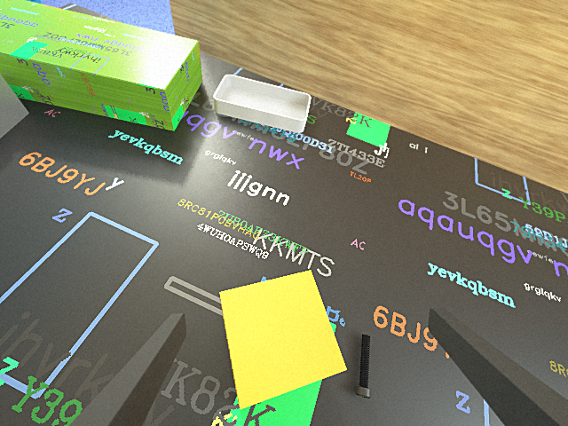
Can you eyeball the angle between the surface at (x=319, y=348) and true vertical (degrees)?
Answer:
around 90 deg
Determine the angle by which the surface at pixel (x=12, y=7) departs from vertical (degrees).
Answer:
around 90 deg
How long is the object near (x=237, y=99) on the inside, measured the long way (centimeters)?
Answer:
around 9.9 cm
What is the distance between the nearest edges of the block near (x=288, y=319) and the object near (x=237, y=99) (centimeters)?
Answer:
around 18.2 cm
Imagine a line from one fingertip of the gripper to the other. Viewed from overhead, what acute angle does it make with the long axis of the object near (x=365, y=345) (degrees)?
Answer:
around 76 deg
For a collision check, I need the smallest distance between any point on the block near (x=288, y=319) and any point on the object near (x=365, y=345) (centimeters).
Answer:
around 2.4 cm
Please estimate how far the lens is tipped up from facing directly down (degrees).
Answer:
around 34 deg
